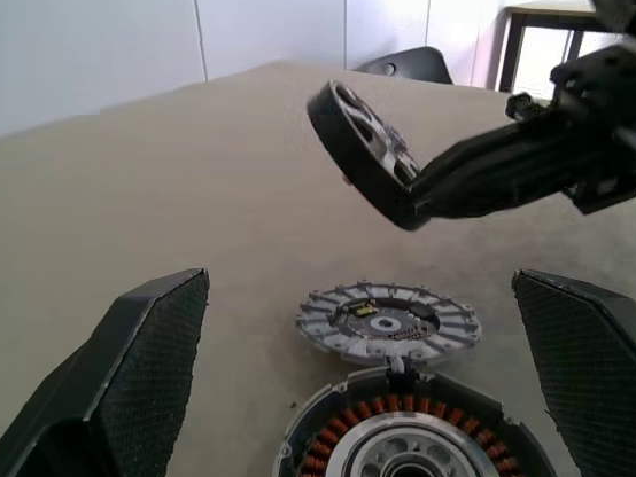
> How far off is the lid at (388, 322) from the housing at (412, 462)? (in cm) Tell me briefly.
Roughly 8.3 cm.
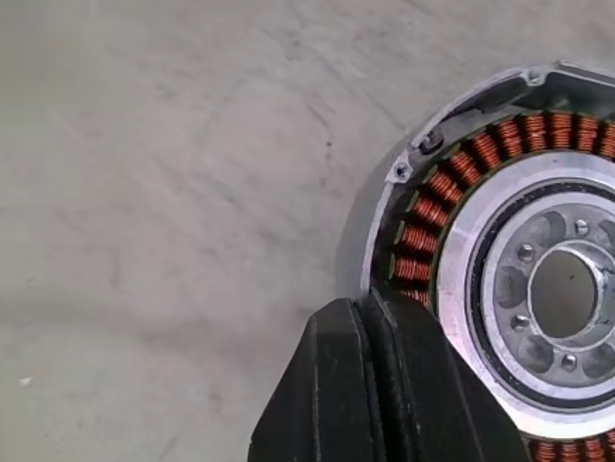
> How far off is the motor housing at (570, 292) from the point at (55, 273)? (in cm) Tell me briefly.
Roughly 11.5 cm.
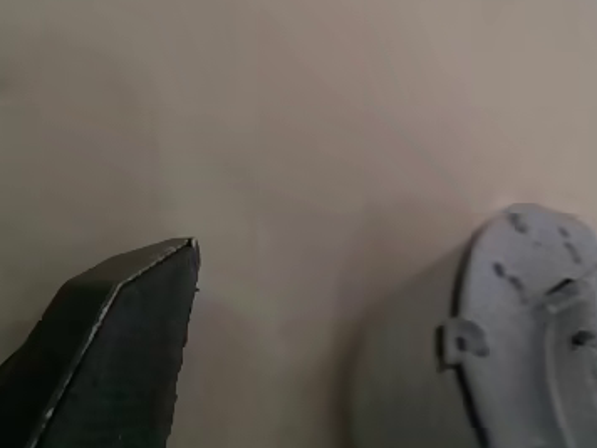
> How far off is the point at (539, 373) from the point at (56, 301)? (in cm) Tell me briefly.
Roughly 7.5 cm.
